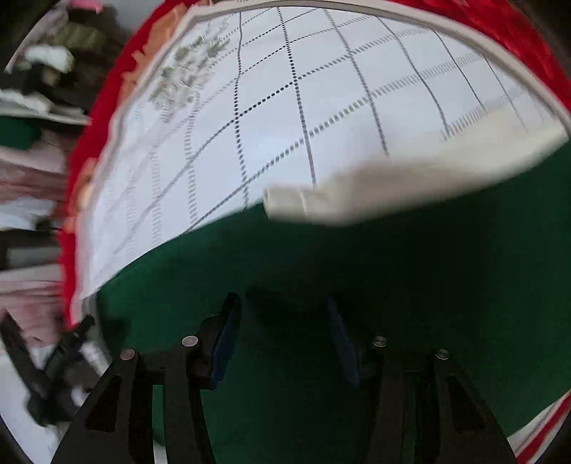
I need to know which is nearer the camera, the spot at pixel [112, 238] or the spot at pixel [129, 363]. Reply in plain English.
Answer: The spot at pixel [129, 363], by the look of it.
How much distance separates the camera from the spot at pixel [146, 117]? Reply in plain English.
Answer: Maybe 29.6 cm.
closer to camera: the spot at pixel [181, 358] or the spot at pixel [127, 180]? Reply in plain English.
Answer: The spot at pixel [181, 358] is closest.
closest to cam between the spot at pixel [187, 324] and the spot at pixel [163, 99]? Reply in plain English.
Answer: The closer one is the spot at pixel [187, 324].
